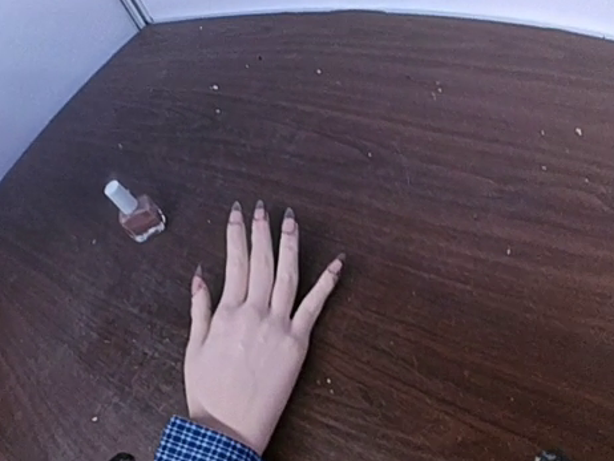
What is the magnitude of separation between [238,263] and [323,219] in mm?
79

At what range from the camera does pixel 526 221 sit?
0.968ft

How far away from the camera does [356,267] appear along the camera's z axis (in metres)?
0.322

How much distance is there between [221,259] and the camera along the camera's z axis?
369 mm

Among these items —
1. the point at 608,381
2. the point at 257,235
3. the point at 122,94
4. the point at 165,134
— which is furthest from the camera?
the point at 122,94

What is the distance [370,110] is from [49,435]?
417mm

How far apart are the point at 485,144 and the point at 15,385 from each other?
0.495 meters

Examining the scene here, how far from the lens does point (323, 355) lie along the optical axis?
0.290 metres

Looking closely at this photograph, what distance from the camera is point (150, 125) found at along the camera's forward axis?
0.540 meters

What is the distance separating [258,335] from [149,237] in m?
0.191

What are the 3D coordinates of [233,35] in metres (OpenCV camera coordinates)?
(-0.110, -0.286, 0.615)

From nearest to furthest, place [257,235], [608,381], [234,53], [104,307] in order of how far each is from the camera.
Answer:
[608,381] < [257,235] < [104,307] < [234,53]

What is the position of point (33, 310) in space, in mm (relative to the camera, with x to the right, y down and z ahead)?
(-296, 83, 421)

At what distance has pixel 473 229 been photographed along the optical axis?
306 millimetres

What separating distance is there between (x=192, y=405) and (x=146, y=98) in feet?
1.518

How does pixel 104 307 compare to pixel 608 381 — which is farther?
pixel 104 307

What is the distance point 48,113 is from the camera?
73.7 centimetres

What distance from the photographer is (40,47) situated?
0.684 m

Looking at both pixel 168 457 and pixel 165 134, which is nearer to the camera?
pixel 168 457

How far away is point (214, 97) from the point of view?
52.4 centimetres

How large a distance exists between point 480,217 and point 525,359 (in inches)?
4.38

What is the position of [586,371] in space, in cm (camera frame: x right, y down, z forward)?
(16.6, 8.3, 22.4)

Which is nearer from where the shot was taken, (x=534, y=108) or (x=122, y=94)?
(x=534, y=108)
